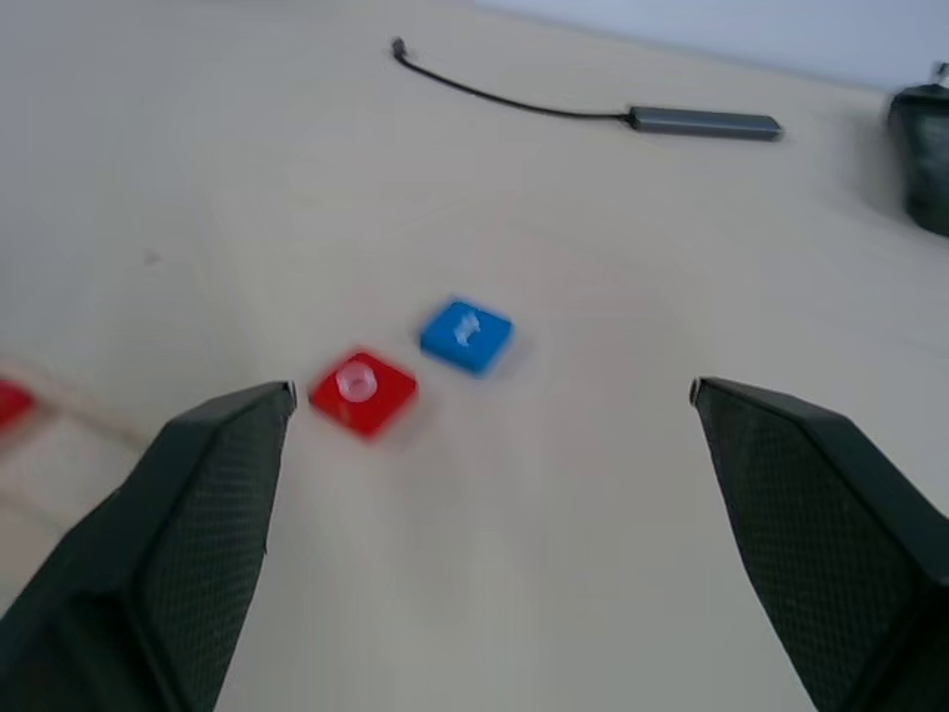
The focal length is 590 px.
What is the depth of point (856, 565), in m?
0.063
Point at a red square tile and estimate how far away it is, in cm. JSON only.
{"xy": [364, 389], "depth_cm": 24.1}
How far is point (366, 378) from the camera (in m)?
0.243
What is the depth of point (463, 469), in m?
0.228
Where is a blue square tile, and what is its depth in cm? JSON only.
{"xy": [466, 334], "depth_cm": 26.4}
